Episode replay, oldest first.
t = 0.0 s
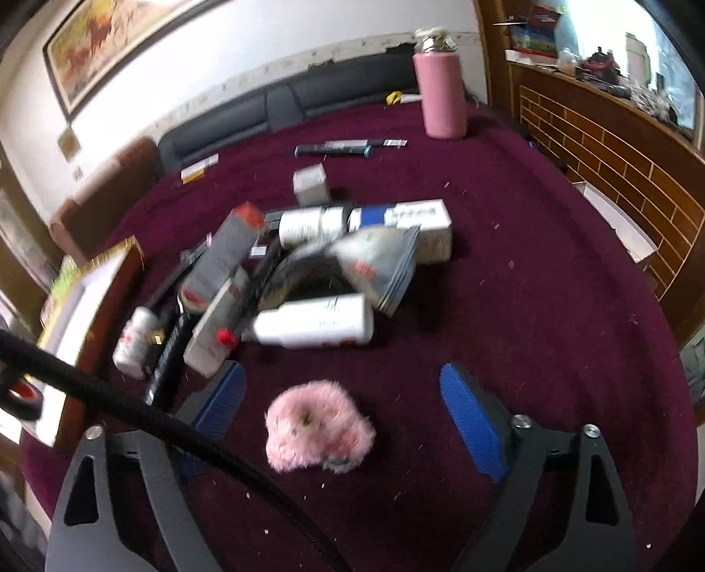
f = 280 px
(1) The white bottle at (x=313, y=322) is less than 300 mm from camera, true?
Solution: yes
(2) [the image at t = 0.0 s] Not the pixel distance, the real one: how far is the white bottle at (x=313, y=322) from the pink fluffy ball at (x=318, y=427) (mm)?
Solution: 63 mm
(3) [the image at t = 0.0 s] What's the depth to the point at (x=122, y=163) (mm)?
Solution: 1080 mm
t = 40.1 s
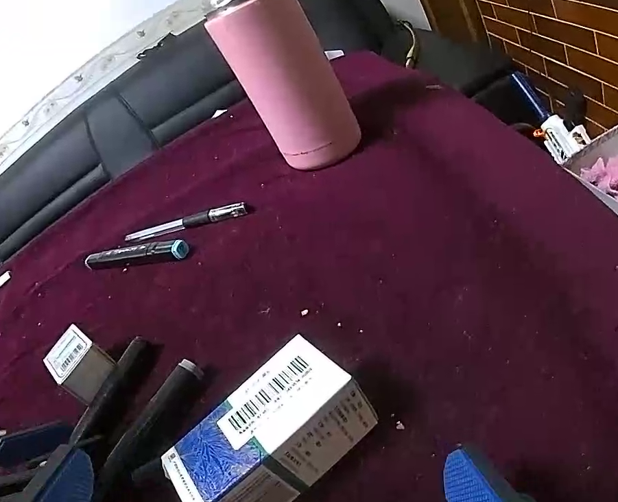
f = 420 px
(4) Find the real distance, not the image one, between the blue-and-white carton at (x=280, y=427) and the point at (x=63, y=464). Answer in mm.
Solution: 74 mm
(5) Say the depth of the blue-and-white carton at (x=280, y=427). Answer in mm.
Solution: 133 mm
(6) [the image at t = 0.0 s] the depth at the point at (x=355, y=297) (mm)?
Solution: 163 mm
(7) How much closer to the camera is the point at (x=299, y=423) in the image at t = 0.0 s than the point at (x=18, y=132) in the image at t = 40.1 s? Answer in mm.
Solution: 1240 mm
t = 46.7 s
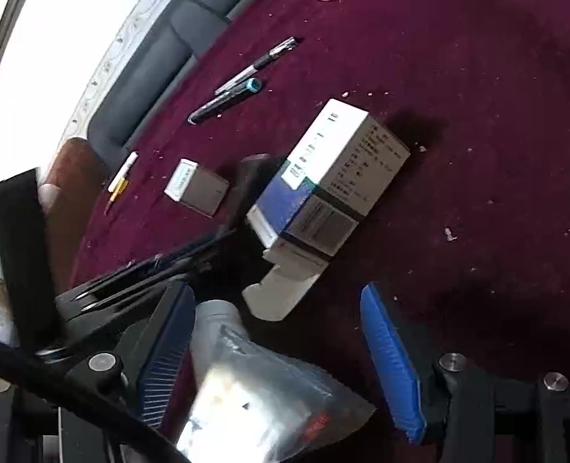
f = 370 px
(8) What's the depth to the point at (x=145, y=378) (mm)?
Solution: 77 mm
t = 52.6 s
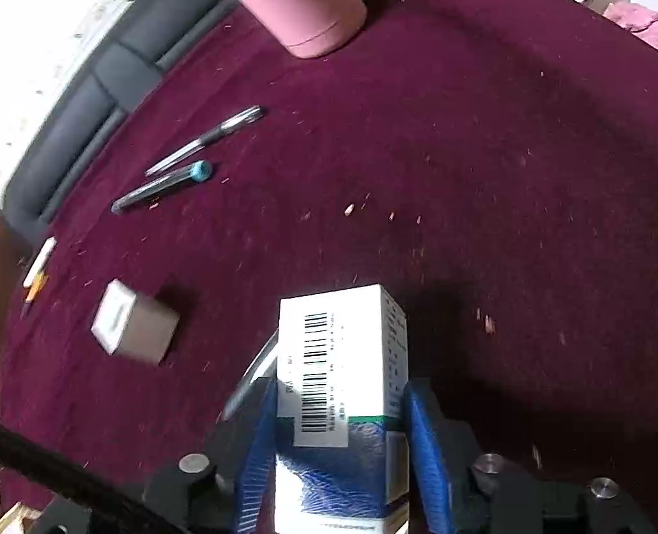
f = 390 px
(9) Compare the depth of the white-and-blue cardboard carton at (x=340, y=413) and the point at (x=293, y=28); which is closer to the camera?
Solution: the white-and-blue cardboard carton at (x=340, y=413)
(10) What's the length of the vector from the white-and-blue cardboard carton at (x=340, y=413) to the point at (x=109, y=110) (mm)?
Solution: 1413 mm
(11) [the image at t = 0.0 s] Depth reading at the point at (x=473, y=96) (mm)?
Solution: 1159 mm
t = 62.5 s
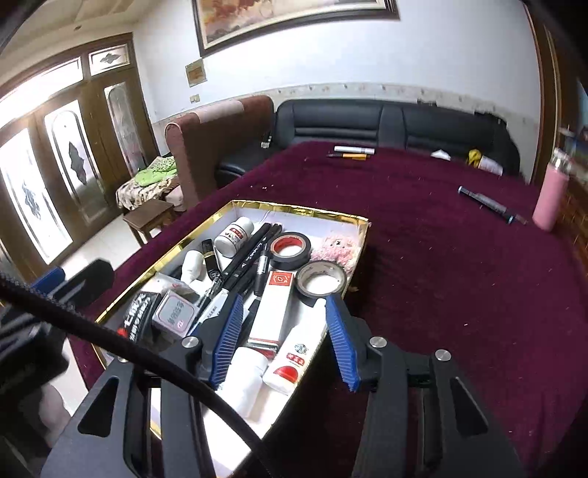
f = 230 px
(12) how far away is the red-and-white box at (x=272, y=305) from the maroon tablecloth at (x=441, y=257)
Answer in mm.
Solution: 233 mm
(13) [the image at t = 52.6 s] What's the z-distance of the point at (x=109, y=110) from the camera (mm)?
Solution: 1137 mm
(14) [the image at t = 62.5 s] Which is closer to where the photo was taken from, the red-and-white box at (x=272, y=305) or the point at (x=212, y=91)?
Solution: the red-and-white box at (x=272, y=305)
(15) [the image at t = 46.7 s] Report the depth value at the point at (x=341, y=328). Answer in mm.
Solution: 160 mm
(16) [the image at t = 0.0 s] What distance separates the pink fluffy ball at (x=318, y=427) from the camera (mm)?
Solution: 120 mm
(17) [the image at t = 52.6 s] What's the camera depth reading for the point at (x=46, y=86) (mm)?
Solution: 1152 mm
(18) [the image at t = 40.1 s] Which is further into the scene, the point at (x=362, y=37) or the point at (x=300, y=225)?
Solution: the point at (x=362, y=37)
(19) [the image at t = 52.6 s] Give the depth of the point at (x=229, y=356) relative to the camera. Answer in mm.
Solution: 190 mm
